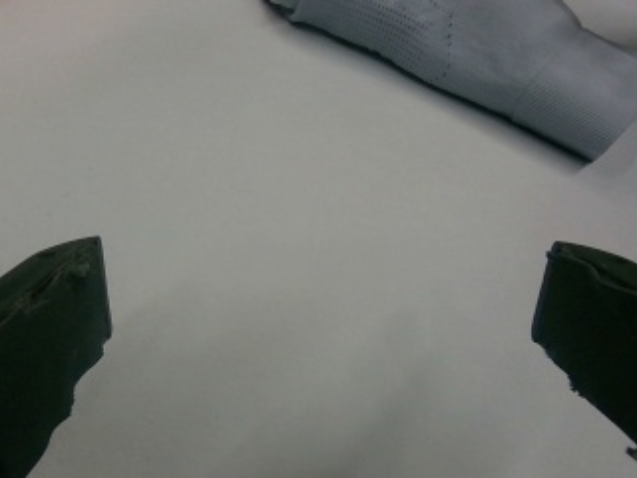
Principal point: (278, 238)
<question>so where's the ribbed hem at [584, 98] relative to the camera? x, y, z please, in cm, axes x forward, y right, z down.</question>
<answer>(23.8, 17.1, -7.8)</answer>
